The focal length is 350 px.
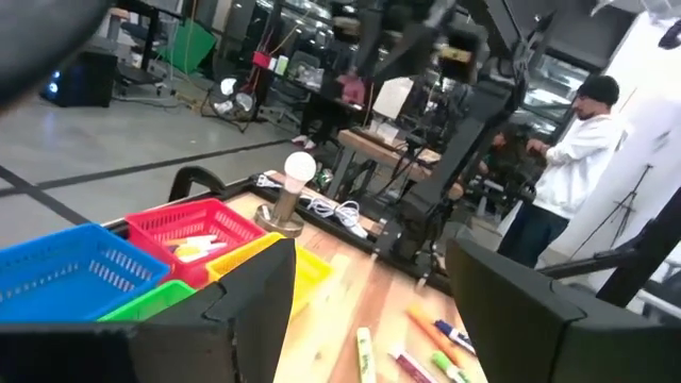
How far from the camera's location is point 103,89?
126.58 inches

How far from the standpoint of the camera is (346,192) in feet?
9.332

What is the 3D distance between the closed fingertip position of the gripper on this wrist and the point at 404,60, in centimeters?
31.8

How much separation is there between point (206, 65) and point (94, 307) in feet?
17.911

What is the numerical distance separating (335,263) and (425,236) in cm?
19.3

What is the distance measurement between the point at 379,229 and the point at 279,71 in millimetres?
4147

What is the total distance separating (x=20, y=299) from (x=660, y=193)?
4.946 meters

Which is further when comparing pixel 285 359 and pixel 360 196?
pixel 360 196

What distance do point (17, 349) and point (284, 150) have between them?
4401 millimetres

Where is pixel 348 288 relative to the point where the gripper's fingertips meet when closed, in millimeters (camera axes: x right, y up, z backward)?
(-1, -138, -464)

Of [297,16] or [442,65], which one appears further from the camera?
[297,16]

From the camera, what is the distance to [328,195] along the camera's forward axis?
229.1 centimetres

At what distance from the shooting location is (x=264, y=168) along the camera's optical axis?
3.537 m

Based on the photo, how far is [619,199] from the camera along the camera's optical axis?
380.4 centimetres

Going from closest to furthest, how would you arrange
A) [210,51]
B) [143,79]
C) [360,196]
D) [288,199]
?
[288,199], [360,196], [143,79], [210,51]

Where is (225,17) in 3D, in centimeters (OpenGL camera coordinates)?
(-169.1, 254.6, -491.3)

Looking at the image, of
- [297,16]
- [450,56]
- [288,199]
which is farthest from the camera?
[297,16]

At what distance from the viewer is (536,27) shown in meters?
2.104

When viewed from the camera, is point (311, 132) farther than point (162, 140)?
Yes

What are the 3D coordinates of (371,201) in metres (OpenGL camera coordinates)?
(0.257, -0.061, -3.050)

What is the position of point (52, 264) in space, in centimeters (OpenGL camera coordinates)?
(-29.8, -7.1, -35.0)

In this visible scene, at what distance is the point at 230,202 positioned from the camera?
0.683m

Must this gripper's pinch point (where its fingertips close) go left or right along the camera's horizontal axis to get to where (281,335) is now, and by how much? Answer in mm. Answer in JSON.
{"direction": "left", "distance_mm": 26}

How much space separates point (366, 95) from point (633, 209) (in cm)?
322.6

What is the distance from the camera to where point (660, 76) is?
3.561 metres

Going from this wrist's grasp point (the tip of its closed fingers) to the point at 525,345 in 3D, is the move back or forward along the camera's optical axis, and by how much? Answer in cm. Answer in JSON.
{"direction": "back", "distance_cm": 4.0}

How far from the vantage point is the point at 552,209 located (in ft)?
6.213
